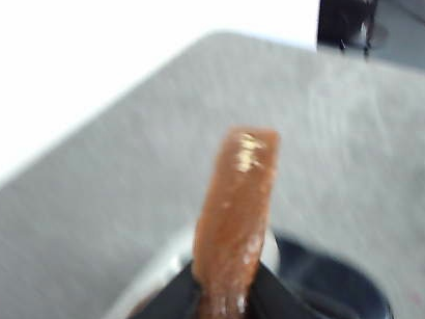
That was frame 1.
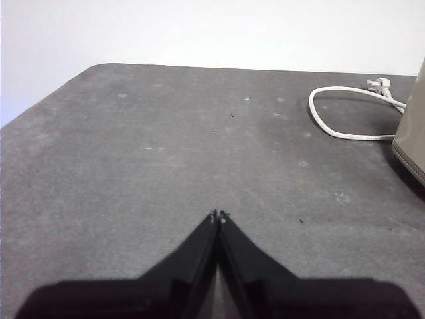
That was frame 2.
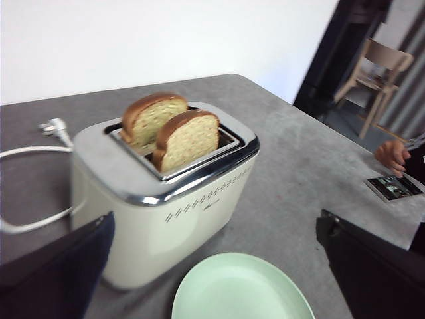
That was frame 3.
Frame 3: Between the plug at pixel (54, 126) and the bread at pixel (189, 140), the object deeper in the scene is the plug.
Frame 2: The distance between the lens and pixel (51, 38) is 0.716 metres.
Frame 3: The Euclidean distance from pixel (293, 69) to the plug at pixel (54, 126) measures 1.294 metres.
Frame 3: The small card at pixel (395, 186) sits 0.813 metres from the camera.
